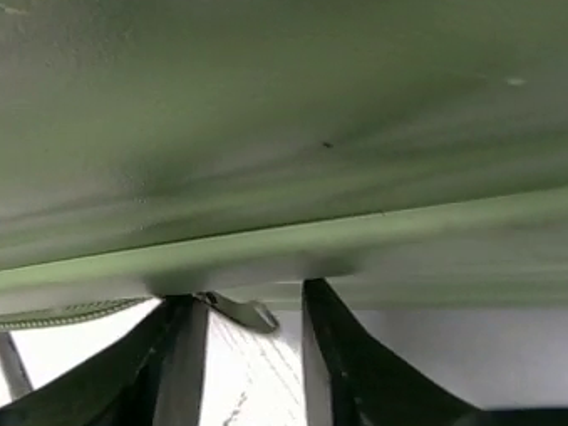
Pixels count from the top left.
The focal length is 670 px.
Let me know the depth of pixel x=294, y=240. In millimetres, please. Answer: 113 millimetres
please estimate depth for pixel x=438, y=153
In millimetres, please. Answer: 90 millimetres
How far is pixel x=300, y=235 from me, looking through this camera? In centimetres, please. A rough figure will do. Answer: 11 centimetres
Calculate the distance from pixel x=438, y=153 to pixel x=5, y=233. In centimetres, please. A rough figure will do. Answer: 8 centimetres
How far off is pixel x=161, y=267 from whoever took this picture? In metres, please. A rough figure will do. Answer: 0.12 metres
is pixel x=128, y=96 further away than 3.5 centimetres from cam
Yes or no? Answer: Yes
